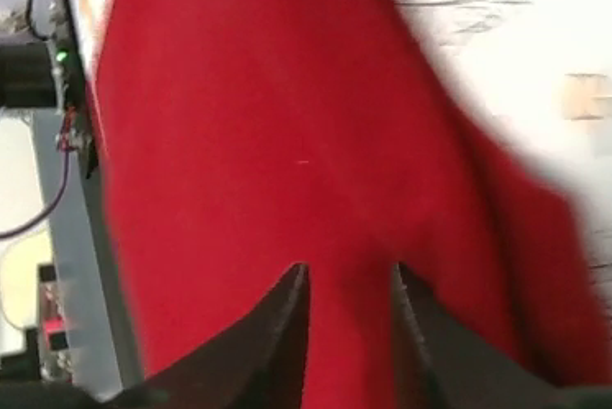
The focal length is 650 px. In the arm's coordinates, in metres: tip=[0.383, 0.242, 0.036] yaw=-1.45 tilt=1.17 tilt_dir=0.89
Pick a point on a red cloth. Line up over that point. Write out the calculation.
Red cloth: pixel (283, 127)
Spot straight below the gripper: (429, 262)
Gap right in the picture ≈ -0.042 m
Gap up in the picture ≈ 0.032 m
Picture right, in the arm's axes = (cos(yaw), sin(yaw)) = (cos(-1.45), sin(-1.45)) = (0.121, -0.993)
Picture up, in the arm's axes = (-sin(yaw), cos(yaw)) = (0.993, 0.121)
Move = gap right · picture right + gap up · picture up = -0.042 · (0.121, -0.993) + 0.032 · (0.993, 0.121) = (0.027, 0.046) m
Goal = tip + move = (0.383, 0.242) + (0.027, 0.046) = (0.410, 0.288) m
Length of the move = √(0.027² + 0.046²) = 0.053 m
Already lined up (within 0.02 m)? 0.053 ≥ 0.02, so no
